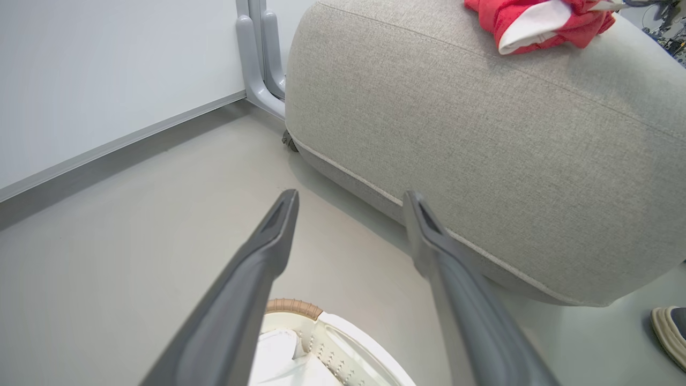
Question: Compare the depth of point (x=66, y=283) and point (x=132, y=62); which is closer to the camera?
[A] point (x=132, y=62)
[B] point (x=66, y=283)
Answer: [B] point (x=66, y=283)

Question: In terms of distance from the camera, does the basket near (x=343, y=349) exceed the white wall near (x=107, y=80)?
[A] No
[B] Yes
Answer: [A] No

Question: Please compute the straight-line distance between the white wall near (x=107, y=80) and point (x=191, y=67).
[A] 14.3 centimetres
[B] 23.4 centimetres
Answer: [A] 14.3 centimetres

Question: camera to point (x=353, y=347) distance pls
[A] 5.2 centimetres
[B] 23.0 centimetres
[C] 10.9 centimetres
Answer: [B] 23.0 centimetres

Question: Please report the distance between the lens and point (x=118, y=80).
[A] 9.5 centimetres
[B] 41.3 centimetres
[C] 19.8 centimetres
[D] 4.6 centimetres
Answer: [B] 41.3 centimetres

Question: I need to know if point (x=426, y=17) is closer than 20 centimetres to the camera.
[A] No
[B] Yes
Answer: [A] No

